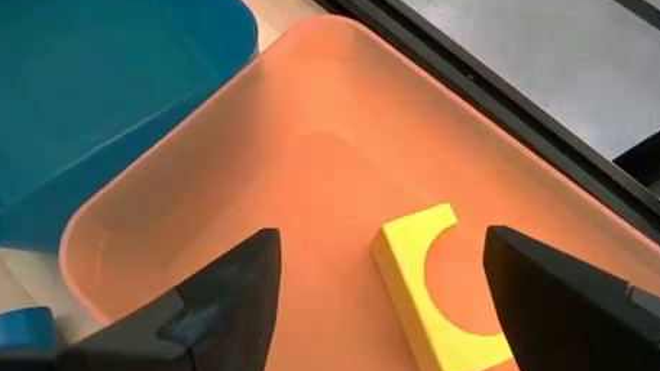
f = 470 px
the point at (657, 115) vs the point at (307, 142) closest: The point at (307, 142)
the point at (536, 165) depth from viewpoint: 159mm
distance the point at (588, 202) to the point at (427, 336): 71mm
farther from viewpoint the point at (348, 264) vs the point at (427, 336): The point at (348, 264)
